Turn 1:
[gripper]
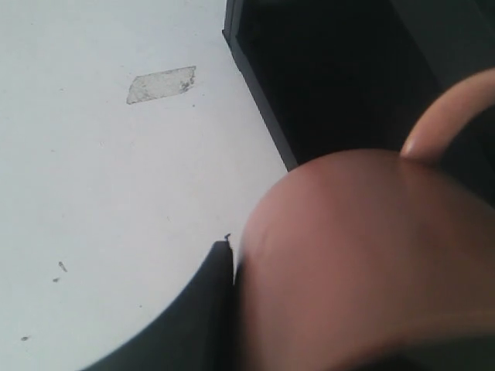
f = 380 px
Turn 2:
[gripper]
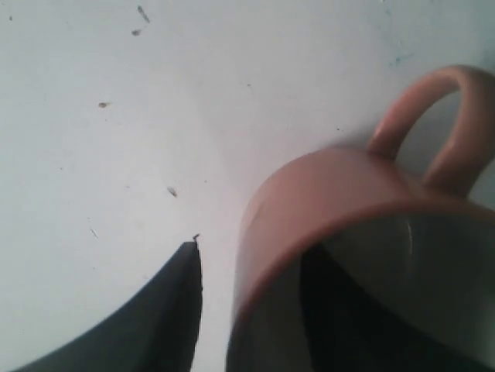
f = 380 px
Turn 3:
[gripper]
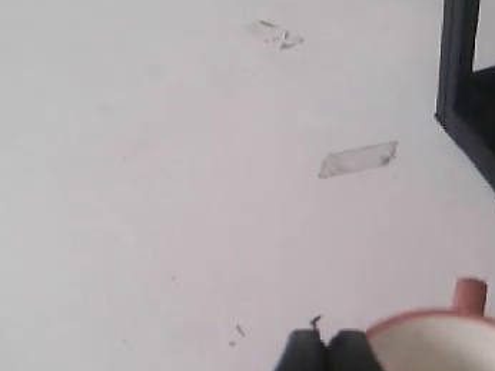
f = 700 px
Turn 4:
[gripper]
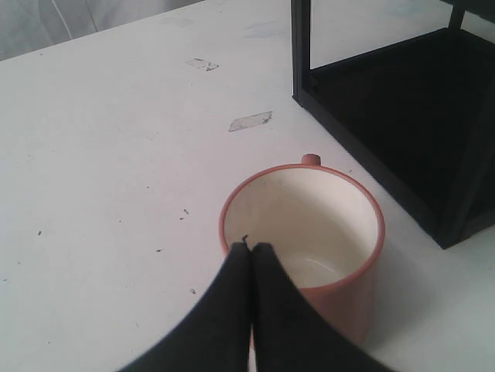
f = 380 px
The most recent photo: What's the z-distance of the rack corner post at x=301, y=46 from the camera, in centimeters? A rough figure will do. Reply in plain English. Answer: Approximately 38 cm.
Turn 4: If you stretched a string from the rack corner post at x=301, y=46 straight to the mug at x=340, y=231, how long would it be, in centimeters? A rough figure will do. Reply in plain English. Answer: 22 cm
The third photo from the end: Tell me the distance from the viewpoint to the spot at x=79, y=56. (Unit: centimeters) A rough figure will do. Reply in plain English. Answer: Maybe 16 cm.
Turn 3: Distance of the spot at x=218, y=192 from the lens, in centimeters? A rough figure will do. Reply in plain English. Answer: It's roughly 42 cm from the lens.
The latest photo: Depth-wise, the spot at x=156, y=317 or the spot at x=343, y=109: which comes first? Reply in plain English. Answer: Pretty sure it's the spot at x=156, y=317.
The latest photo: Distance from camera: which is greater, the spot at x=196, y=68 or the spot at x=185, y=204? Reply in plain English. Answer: The spot at x=196, y=68 is further away.
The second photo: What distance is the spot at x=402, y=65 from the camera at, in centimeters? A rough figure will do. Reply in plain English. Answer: The camera is 16 cm from the spot at x=402, y=65.
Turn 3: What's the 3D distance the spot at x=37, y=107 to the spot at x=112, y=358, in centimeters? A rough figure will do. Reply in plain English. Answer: ~23 cm
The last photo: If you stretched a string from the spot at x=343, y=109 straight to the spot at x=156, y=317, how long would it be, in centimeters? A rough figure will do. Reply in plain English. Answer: I'd say 25 cm.
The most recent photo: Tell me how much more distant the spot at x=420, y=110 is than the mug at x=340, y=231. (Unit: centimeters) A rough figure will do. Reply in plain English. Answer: Roughly 14 cm.
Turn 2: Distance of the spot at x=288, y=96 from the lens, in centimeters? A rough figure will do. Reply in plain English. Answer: I'd say 16 cm.
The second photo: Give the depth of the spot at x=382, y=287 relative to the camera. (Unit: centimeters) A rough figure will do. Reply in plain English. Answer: Depth: 17 cm.
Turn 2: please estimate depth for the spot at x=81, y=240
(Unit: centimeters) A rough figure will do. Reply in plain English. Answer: I'd estimate 17 cm.
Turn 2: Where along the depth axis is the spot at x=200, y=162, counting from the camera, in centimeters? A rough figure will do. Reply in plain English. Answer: The spot at x=200, y=162 sits about 17 cm away.
